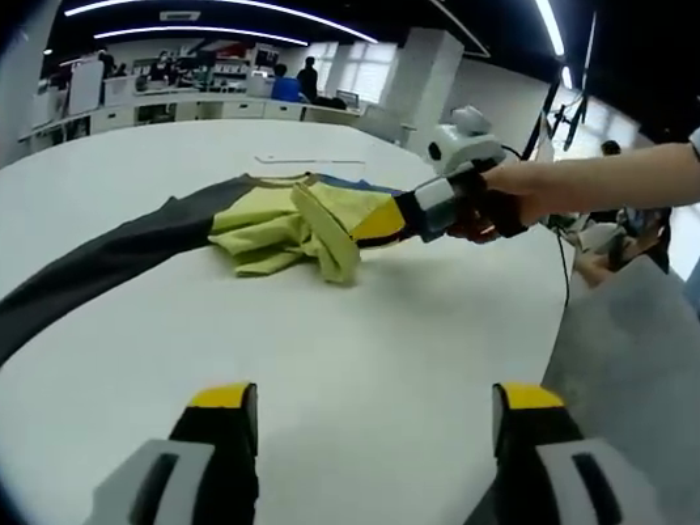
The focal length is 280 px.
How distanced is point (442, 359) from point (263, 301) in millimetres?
154

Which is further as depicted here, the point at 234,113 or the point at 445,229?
the point at 234,113

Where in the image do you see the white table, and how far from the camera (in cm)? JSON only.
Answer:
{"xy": [373, 338], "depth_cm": 21.2}

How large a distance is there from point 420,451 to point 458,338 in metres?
0.120

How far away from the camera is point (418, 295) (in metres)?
0.270

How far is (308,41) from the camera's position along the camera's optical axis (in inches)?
205.06

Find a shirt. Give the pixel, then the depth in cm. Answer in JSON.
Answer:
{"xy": [268, 233], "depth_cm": 24.8}

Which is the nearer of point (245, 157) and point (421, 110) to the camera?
point (245, 157)

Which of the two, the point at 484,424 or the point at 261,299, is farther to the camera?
the point at 261,299

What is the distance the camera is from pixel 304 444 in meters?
0.130

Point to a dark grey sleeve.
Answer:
(98, 262)

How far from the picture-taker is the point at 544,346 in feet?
0.797

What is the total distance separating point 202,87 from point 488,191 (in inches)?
249.24

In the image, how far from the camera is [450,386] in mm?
184

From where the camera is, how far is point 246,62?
4605 mm

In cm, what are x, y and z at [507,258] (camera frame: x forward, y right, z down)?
(41.2, 26.3, -0.8)

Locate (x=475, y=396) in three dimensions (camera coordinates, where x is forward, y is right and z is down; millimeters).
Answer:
(179, 95, 103)

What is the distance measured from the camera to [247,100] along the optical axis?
1992 mm

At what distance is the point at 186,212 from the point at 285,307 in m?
0.192

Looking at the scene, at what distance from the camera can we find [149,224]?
0.246 m
